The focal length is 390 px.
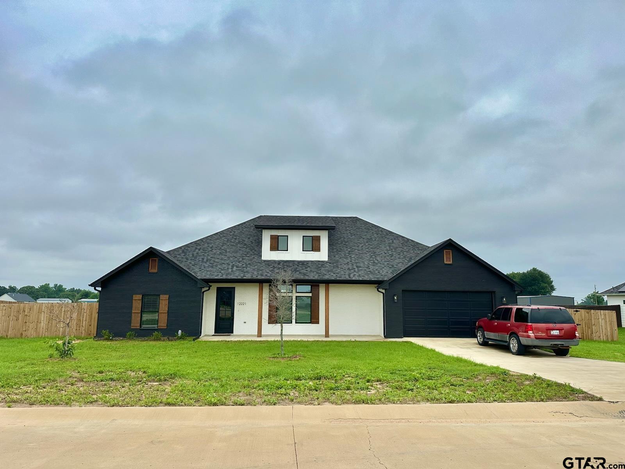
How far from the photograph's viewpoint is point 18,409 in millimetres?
6953

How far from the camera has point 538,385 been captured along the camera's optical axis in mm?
8859

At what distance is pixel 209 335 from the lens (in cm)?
2014

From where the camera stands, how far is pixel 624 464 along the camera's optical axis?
4914 mm

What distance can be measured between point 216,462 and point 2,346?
15575 millimetres

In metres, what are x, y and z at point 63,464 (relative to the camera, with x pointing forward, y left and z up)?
(4.94, 3.12, -2.87)

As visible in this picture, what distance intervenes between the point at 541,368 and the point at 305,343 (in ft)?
28.8

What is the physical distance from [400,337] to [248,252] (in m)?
9.61

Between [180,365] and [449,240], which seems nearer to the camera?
[180,365]

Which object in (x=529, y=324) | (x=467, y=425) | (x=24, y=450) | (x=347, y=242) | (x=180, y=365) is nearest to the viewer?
(x=24, y=450)

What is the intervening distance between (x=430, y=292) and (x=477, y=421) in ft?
44.8

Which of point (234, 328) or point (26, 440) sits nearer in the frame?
point (26, 440)

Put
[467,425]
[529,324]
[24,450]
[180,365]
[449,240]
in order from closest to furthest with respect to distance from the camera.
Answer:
[24,450] < [467,425] < [180,365] < [529,324] < [449,240]

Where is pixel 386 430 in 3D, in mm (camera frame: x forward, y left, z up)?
(6289, -1186, -3122)

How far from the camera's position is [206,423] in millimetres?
6582

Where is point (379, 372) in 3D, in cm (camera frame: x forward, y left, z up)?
(984, -168, -344)

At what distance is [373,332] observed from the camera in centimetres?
2086

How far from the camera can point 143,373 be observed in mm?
9773

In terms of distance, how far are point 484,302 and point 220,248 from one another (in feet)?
48.4

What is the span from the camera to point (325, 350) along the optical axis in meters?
14.3

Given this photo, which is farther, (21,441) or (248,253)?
(248,253)

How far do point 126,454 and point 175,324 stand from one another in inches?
582

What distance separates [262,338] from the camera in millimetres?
19047
